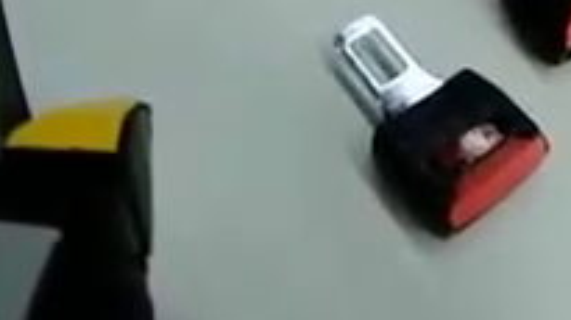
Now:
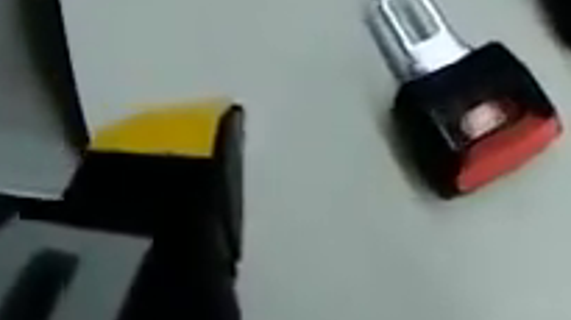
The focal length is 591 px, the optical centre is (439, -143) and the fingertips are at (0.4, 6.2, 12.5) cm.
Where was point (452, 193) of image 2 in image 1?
[447, 230]
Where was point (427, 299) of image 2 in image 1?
out of view
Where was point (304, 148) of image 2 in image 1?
[290, 201]
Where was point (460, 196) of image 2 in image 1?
[455, 232]
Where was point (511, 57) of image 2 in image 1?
[484, 81]
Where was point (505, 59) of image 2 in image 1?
[479, 85]
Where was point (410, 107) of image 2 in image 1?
[389, 148]
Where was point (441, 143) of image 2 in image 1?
[426, 180]
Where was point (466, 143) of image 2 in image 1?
[451, 177]
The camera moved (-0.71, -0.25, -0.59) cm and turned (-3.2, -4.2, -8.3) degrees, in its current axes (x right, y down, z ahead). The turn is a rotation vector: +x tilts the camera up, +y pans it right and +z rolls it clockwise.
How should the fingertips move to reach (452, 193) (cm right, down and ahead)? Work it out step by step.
Same point in image 1: (447, 230)
Lens distortion: too large to triangulate
Depth ≈ 18.5 cm
Right of the camera ≈ 0.5 cm
Down from the camera ≈ 11.9 cm
Offset = (right, down, depth) − fingertips = (0.5, 11.9, 18.5) − (0.4, 6.2, 12.5) = (0.1, 5.7, 6.0) cm
If I closed now, would that point be between the fingertips? no
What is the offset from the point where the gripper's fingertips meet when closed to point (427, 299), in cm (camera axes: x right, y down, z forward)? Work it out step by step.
Same point in image 1: out of view, so can't triangulate
Depth ≈ 16.3 cm
Right of the camera ≈ -0.4 cm
Down from the camera ≈ 15.4 cm
Offset = (right, down, depth) − fingertips = (-0.4, 15.4, 16.3) − (0.4, 6.2, 12.5) = (-0.8, 9.2, 3.8) cm
If I closed now, would that point be between the fingertips? no
